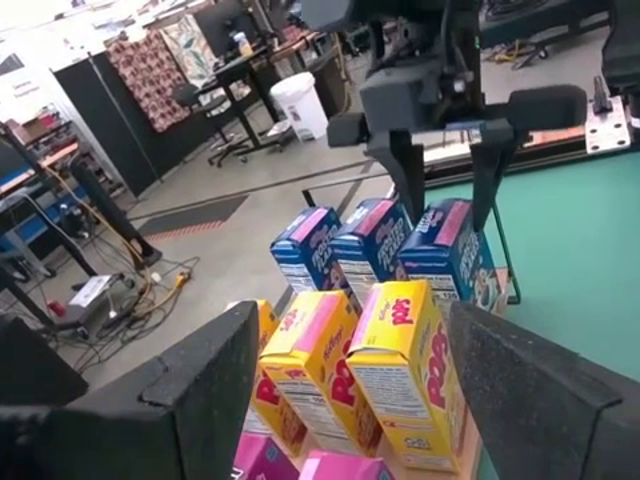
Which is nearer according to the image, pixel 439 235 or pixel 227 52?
pixel 439 235

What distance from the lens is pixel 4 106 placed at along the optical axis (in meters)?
4.609

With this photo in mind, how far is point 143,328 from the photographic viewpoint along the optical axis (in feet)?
8.806

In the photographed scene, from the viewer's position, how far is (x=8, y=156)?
112.81 inches

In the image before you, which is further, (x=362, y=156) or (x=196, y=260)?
(x=362, y=156)

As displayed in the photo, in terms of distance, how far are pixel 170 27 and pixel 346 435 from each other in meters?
6.076

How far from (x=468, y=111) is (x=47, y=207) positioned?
340.4 centimetres

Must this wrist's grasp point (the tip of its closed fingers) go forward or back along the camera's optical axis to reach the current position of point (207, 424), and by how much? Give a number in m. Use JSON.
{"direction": "back", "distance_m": 0.039}

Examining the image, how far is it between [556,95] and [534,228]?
32.0cm

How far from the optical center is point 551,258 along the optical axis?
49.2cm

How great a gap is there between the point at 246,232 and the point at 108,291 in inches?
43.06

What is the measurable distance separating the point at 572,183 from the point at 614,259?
6.52 inches

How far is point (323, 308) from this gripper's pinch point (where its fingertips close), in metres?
0.206

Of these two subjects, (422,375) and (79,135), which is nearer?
(422,375)

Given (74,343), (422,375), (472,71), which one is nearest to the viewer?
(422,375)

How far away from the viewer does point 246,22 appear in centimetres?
435.3

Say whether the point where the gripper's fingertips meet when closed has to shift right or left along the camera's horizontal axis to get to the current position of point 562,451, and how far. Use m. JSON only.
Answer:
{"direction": "right", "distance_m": 0.028}

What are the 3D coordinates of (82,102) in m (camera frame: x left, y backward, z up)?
(2.687, -4.823, 1.555)

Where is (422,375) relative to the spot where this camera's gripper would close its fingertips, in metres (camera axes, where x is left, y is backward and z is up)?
(-0.052, -0.149, -0.061)

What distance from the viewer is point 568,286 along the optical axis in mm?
448

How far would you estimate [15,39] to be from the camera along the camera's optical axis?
4.620 meters

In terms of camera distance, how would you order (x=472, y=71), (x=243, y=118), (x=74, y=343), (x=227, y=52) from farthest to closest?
(x=243, y=118) → (x=227, y=52) → (x=74, y=343) → (x=472, y=71)

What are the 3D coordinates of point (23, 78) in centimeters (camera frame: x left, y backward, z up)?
(328.1, -470.7, 178.9)

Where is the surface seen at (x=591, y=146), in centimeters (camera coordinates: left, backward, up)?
(-38.2, -60.8, 13.2)

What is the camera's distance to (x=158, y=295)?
2.979 m

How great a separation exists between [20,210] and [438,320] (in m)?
3.308

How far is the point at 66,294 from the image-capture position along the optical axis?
350.2 cm
